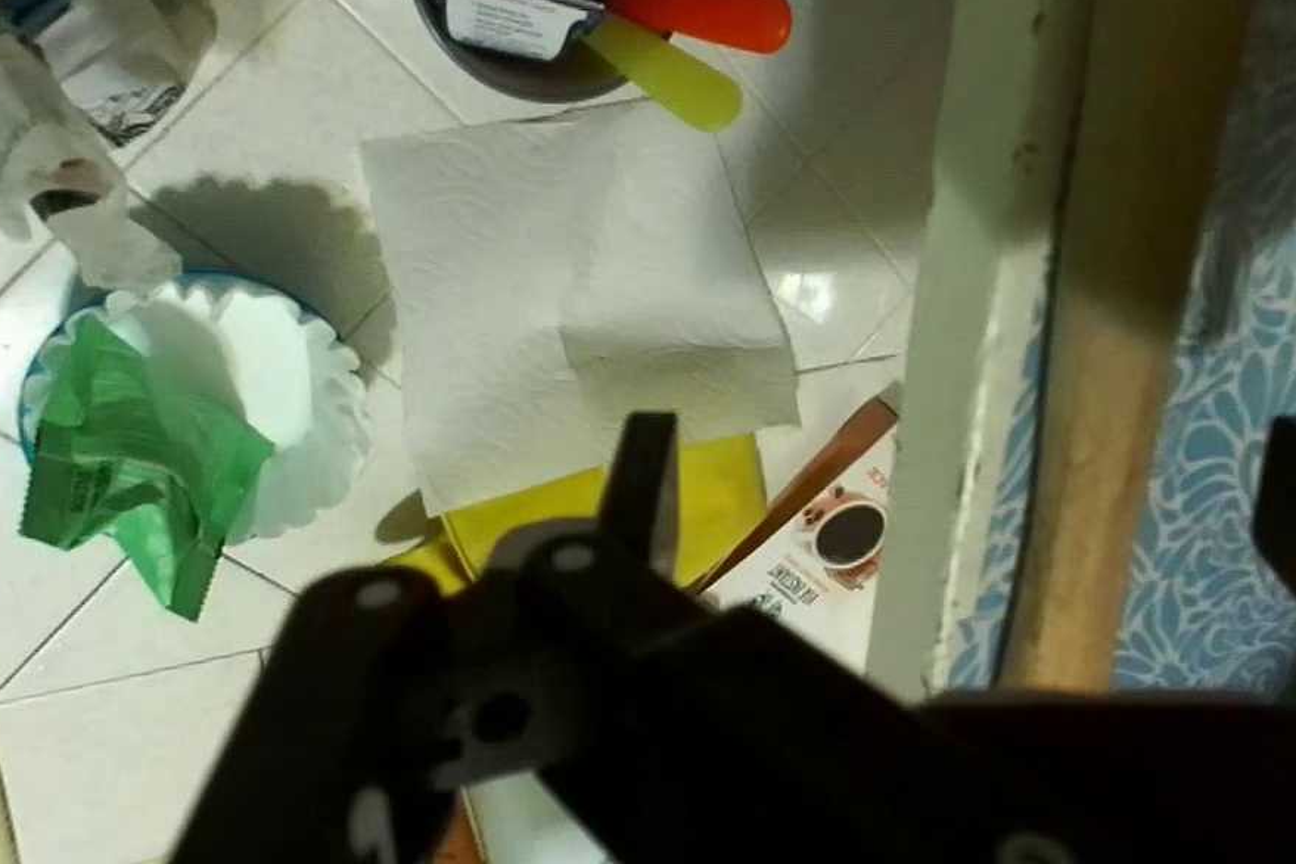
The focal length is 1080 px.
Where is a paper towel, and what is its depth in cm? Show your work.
Pixel: (587, 313)
Endpoints: (400, 328), (746, 240)
Span in pixels = sqrt((746 - 400)^2 + (328 - 240)^2) = 357 px
True span: about 17.5 cm
Distance = focal length * true span / span in pixels = 1080 * 17.5 / 357 = 52.9 cm
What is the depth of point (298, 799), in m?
0.082
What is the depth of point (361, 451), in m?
0.435
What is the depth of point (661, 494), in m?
0.133
